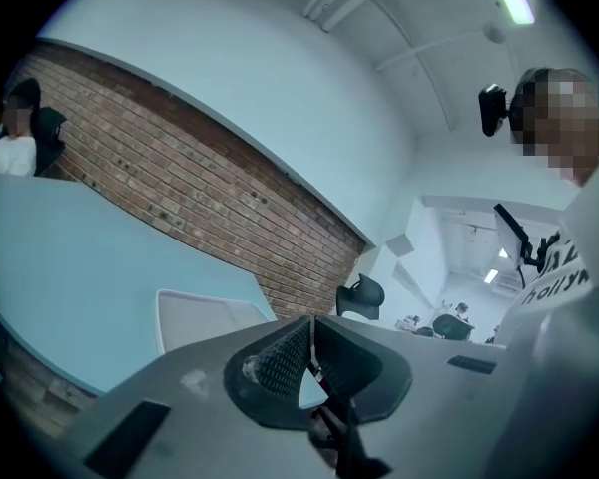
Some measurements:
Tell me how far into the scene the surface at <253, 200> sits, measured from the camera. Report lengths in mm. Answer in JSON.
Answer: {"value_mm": 879}
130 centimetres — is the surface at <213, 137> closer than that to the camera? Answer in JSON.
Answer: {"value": true}
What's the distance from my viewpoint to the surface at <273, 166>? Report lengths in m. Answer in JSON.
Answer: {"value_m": 0.892}
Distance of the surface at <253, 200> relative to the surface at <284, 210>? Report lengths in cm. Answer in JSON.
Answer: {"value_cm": 21.0}
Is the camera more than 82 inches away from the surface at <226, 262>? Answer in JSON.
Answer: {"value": false}
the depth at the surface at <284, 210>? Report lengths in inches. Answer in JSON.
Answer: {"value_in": 38.7}
